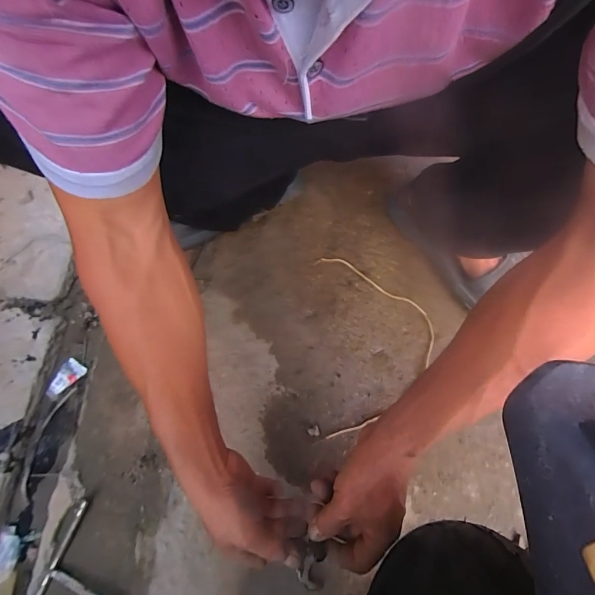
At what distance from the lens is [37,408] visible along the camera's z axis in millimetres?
530

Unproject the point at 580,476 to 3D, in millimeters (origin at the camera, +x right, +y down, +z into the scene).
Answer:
(100, 63, 126)

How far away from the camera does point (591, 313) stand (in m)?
0.25

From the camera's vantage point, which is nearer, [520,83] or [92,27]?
[92,27]

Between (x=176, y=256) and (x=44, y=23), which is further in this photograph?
(x=176, y=256)

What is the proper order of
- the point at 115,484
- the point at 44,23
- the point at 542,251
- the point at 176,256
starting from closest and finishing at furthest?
the point at 44,23
the point at 542,251
the point at 176,256
the point at 115,484

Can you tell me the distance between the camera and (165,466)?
19.21 inches

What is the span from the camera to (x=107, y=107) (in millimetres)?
223

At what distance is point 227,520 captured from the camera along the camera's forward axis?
0.32m

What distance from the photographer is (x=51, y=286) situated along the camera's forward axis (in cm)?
58.1

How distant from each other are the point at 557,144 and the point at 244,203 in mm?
375

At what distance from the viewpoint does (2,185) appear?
0.65 meters

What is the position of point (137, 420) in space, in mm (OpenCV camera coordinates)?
(-232, 178, 507)

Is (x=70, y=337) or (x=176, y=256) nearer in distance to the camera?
(x=176, y=256)

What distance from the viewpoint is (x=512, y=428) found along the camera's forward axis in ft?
0.53

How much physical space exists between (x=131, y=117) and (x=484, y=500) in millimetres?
575

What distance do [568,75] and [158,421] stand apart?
53.1cm

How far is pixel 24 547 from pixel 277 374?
16.85 inches

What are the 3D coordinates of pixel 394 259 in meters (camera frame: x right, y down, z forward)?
(0.160, -0.062, 0.587)

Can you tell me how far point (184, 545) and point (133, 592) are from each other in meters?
0.09

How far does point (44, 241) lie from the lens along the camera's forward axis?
2.012 feet

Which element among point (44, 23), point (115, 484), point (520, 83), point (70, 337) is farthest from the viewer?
point (70, 337)

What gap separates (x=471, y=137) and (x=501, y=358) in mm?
307
